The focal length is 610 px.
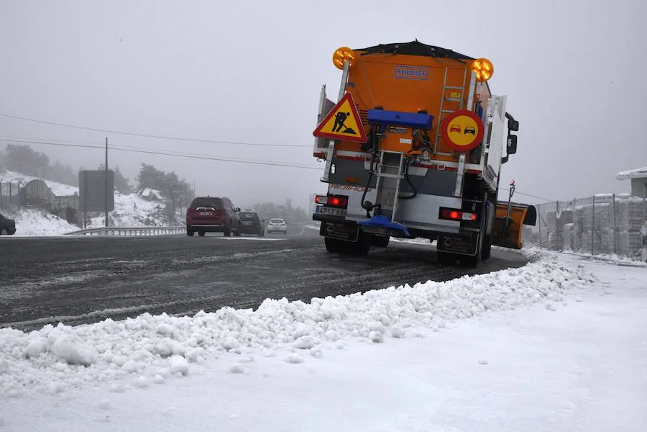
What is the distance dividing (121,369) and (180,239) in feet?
48.9

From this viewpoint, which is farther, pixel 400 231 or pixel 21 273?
pixel 400 231

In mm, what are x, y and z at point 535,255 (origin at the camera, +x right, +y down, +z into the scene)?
(6236, 1150, 18031)

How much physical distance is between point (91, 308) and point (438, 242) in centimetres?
735

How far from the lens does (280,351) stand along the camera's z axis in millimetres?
4344

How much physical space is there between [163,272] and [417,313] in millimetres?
4332

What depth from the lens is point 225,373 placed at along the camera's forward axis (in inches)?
146

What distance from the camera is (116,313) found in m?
5.48

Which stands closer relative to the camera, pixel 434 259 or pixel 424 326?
pixel 424 326

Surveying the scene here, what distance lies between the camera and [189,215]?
2702 cm

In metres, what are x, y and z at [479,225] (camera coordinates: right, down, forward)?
(2.79, 0.17, 10.97)

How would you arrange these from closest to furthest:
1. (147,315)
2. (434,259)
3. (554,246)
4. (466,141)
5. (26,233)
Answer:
(147,315), (466,141), (434,259), (554,246), (26,233)

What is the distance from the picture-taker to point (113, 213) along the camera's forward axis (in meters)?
74.3

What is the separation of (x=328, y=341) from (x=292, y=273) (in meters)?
4.67

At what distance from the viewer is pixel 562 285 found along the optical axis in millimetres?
9016

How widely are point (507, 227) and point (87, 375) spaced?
13.9 metres

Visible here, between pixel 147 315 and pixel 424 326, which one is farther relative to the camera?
pixel 424 326

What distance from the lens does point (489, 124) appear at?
10.9 meters

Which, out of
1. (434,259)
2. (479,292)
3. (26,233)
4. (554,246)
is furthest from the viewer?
(26,233)

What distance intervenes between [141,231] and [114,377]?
3886 centimetres

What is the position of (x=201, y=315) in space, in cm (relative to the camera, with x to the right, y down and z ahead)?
(-96, 79, 486)

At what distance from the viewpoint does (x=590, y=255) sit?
768 inches

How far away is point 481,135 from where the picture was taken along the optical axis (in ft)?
33.9
